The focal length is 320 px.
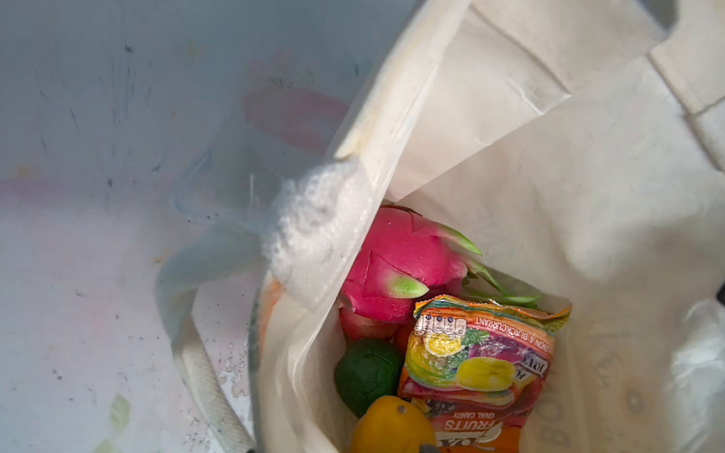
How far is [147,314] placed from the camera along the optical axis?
0.928ft

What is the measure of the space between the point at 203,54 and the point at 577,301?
0.42m

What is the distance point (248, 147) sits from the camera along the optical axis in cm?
36.6

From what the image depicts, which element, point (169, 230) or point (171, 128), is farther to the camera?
point (171, 128)

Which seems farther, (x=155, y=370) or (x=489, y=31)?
(x=155, y=370)

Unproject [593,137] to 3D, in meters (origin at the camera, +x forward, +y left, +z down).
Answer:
(0.188, -0.122, -0.042)

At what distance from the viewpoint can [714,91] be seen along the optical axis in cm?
14.9

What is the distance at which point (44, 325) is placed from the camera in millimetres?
252

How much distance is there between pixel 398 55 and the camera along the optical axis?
0.09 meters

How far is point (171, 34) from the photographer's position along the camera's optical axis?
1.198 ft

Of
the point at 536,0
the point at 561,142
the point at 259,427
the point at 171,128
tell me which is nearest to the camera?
the point at 259,427

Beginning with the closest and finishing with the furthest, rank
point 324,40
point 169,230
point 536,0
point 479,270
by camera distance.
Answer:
point 536,0
point 479,270
point 169,230
point 324,40

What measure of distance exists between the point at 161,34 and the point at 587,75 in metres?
0.41

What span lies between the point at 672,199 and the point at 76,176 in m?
0.44

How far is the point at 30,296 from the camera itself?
25.4cm

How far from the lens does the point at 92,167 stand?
30.0 centimetres

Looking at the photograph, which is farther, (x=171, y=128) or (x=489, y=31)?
(x=171, y=128)

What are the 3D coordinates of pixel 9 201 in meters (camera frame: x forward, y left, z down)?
(0.267, 0.311, -0.021)

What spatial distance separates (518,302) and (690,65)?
15.0cm

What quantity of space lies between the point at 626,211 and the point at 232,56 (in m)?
0.39

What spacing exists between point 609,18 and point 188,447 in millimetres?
374

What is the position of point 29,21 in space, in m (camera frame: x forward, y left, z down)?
(0.314, 0.318, -0.181)

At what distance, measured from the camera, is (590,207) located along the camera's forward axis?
0.678 feet
